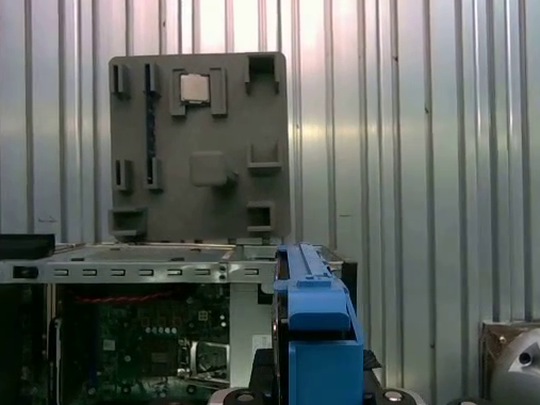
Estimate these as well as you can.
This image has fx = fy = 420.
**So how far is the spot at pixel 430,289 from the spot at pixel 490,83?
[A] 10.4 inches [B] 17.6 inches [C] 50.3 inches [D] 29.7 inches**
A

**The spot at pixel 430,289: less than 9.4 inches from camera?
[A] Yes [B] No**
B

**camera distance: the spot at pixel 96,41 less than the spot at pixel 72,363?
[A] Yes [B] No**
B

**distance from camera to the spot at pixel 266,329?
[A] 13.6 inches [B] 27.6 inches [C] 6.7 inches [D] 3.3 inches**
A

